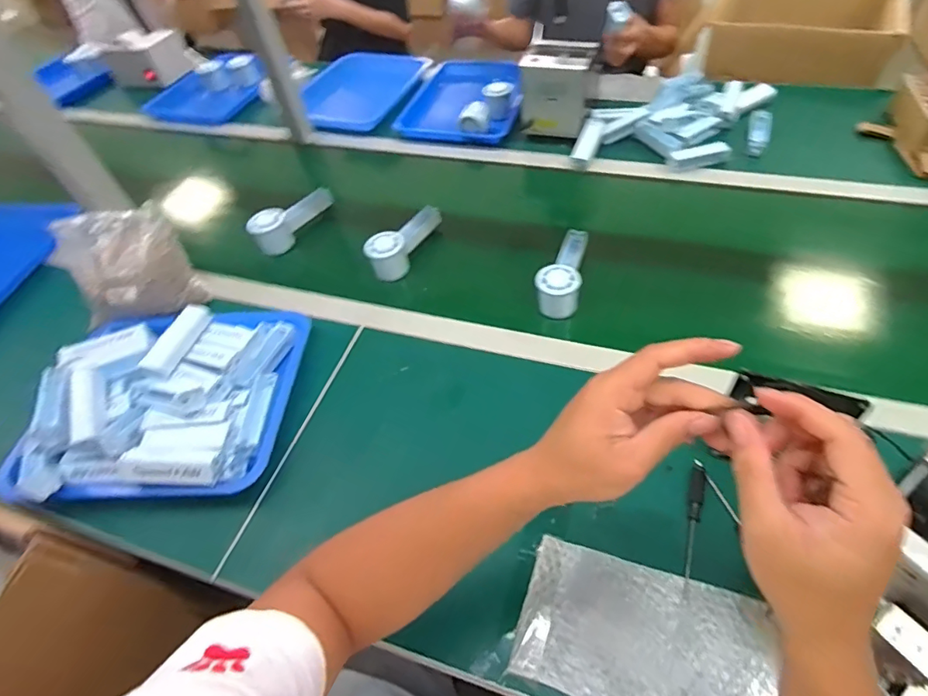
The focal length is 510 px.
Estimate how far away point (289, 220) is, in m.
0.868
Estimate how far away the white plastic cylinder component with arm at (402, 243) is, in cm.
83.7
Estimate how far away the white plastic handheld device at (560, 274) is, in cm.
75.7
